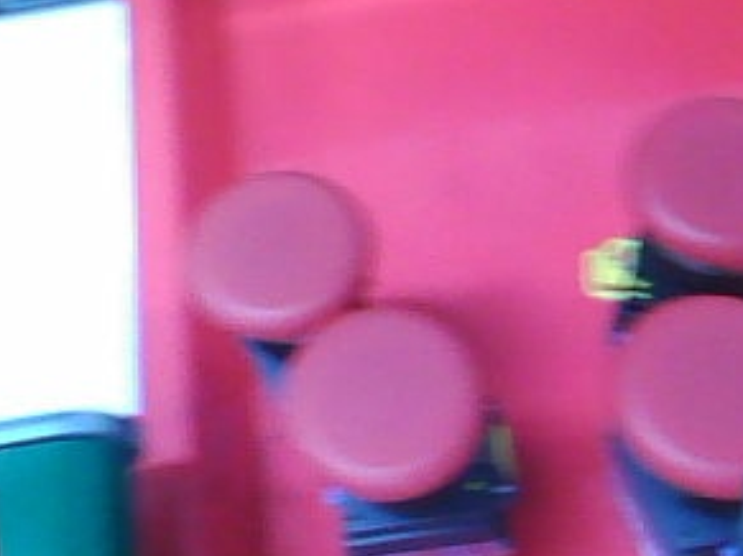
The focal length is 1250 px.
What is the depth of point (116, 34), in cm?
39.2
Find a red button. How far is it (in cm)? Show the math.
Location: (716, 368)
Endpoints: (720, 297), (720, 498)
Size in the image = 498 - 297 = 201 px
Actual size: about 3.7 cm
Distance from the camera = focal length * actual size / size in the image = 1250 * 3.7 / 201 = 23.0 cm
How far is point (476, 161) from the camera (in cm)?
34.7
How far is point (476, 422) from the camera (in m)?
0.229
